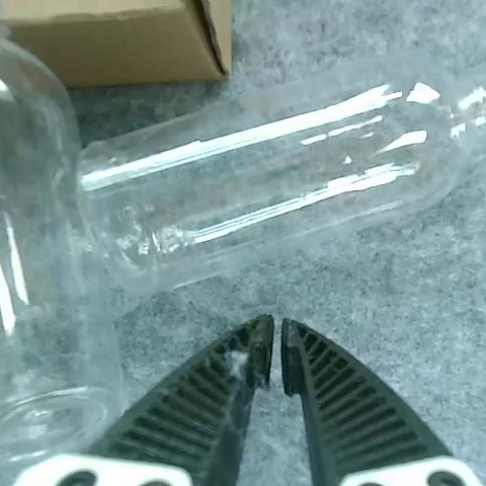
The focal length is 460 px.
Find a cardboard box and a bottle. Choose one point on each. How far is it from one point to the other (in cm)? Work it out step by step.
Cardboard box: at (94, 43), depth ~ 11.9 cm
Bottle: at (191, 197), depth ~ 14.3 cm
Offset in the image plane ~ 4.2 cm
Depth offset = 14.3 - 11.9 = 2.4 cm
Straight-line distance = sqrt(offset in the image plane**2 + depth offset**2) = sqrt(4.2**2 + 2.4**2) = 4.8 cm
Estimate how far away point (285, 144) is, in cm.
14.3
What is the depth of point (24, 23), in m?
0.107
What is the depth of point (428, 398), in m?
0.132
